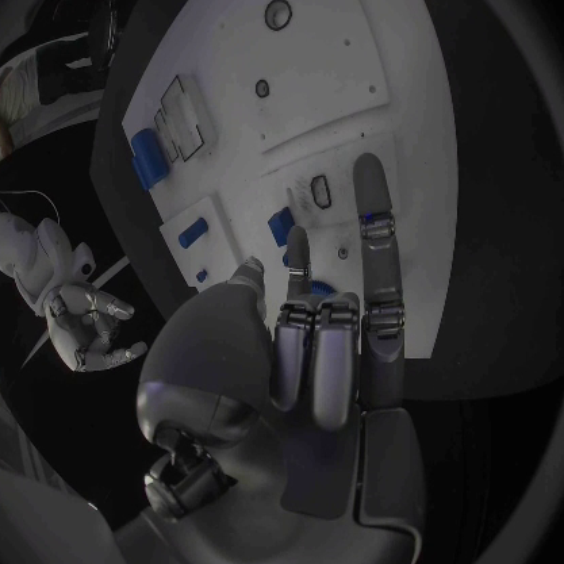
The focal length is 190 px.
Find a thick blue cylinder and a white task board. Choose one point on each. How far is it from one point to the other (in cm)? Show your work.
Thick blue cylinder: at (199, 227), depth ≈ 21.6 cm
White task board: at (217, 252), depth ≈ 24.3 cm
Offset in the image plane ≈ 2.7 cm
Depth offset = 24.3 - 21.6 = 2.7 cm
Distance = √(offset in the image plane² + depth offset²) = √(2.7² + 2.7²) = 3.8 cm
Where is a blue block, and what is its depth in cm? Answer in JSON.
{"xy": [149, 161], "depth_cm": 19.6}
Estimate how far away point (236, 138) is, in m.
0.162
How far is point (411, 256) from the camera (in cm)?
13.4
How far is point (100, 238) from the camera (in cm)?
113.1
